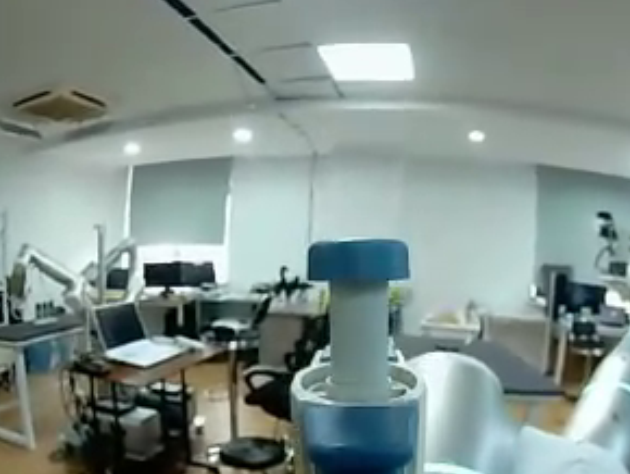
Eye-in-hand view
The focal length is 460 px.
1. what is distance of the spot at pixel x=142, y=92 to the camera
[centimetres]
361.1cm
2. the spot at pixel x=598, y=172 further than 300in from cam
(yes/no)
No
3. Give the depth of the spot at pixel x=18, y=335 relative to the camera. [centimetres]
261.1cm
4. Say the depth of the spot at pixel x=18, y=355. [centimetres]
247.8cm
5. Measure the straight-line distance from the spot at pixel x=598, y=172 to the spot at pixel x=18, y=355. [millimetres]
5972mm
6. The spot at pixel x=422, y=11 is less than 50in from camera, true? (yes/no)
No
